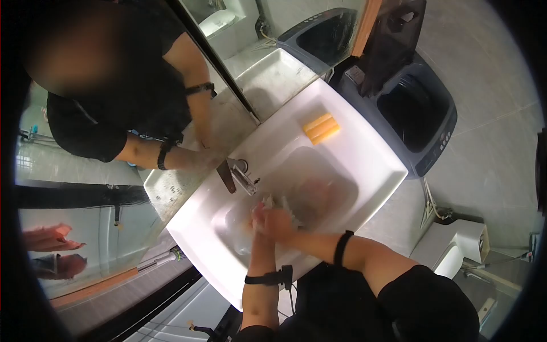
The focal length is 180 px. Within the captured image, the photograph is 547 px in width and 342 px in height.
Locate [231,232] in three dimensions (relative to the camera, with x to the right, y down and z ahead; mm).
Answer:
(-192, 230, 608)

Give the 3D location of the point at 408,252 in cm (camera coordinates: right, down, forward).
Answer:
(112.8, 72.1, 113.9)

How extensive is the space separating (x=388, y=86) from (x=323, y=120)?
0.293 m

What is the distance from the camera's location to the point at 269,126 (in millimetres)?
564

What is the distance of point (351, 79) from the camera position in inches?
19.51

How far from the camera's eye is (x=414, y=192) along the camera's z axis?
122.0 centimetres

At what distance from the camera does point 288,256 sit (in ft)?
1.894

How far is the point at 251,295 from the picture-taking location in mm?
342

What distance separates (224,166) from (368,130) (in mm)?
452

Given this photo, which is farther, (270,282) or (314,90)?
(314,90)

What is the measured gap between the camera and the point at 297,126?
1.862 feet

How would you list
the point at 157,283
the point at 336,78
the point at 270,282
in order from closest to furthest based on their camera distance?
1. the point at 270,282
2. the point at 336,78
3. the point at 157,283

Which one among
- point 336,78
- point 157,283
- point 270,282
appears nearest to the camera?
point 270,282

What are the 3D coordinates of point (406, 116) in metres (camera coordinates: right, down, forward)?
(0.695, -0.308, 0.765)

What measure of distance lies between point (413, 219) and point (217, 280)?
1.573m

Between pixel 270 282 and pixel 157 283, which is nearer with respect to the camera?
pixel 270 282

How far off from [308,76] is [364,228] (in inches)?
47.54

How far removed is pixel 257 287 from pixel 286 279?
3.25 inches

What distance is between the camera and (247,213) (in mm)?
623

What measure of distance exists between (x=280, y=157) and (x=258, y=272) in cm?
37.2

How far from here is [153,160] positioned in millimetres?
411

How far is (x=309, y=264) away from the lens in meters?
0.492
